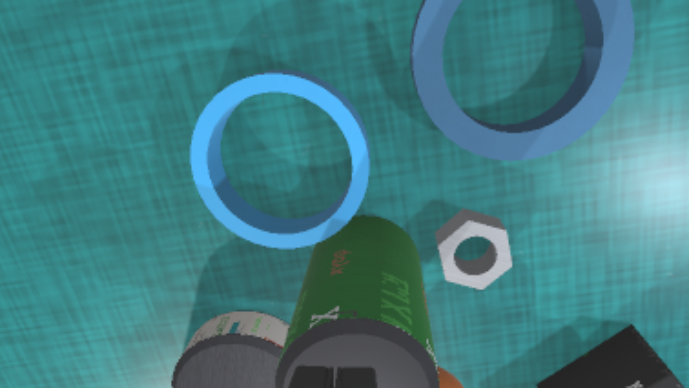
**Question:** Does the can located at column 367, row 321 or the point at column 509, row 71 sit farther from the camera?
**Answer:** the point at column 509, row 71

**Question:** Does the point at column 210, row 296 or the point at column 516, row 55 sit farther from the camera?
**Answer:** the point at column 210, row 296

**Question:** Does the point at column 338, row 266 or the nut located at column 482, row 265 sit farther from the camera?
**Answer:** the nut located at column 482, row 265

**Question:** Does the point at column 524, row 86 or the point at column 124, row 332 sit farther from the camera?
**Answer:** the point at column 124, row 332

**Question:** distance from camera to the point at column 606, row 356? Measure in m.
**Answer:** 0.306 metres

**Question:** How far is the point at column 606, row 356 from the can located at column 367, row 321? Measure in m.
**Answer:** 0.201 metres

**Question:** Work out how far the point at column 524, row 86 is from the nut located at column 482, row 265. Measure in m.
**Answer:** 0.102 metres

